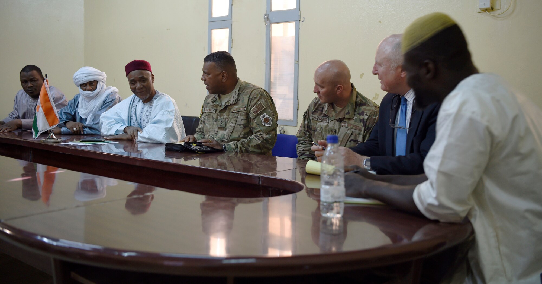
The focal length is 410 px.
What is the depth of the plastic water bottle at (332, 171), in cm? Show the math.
Edges: (332, 135), (332, 218)
Physical size ≈ 24.6 cm
Apparent size = 218 − 135 = 83 px
Depth = focal length × physical size ÷ apparent size = 410 × 24.6 ÷ 83 = 121.5 cm
